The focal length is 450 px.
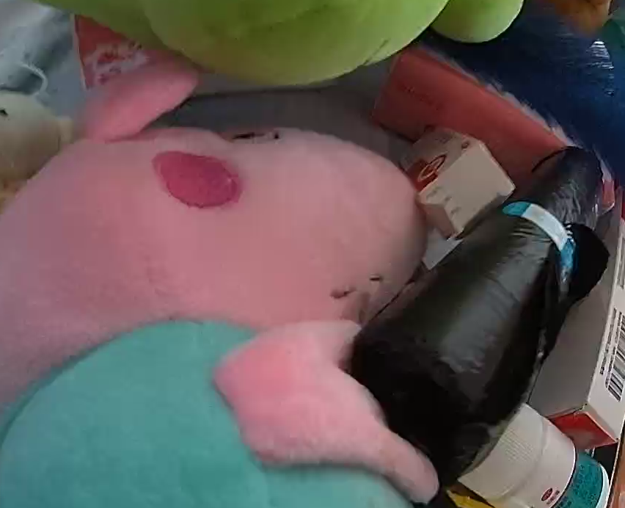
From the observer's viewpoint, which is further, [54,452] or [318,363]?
[318,363]

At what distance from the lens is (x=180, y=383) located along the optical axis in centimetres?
7.2

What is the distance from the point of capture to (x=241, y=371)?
0.075 meters

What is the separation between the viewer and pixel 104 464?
0.193ft

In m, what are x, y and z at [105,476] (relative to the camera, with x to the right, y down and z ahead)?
(-0.031, 0.034, 0.058)

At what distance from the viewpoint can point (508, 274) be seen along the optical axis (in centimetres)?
10.6

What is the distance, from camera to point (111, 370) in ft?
0.237

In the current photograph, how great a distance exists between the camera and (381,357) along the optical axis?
86mm

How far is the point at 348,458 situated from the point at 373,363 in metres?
0.020

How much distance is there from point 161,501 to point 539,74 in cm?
20.3

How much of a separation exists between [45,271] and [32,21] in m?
0.186

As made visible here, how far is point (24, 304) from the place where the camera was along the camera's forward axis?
3.18 inches

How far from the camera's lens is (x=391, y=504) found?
7.3cm

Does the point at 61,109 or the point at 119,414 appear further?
the point at 61,109

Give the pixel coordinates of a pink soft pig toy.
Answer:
(186, 250)

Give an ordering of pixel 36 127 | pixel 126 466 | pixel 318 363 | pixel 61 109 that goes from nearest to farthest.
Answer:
pixel 126 466 < pixel 318 363 < pixel 36 127 < pixel 61 109

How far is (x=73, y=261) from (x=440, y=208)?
0.347 feet

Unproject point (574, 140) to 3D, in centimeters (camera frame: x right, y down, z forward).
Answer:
(11.5, -5.3, 16.8)
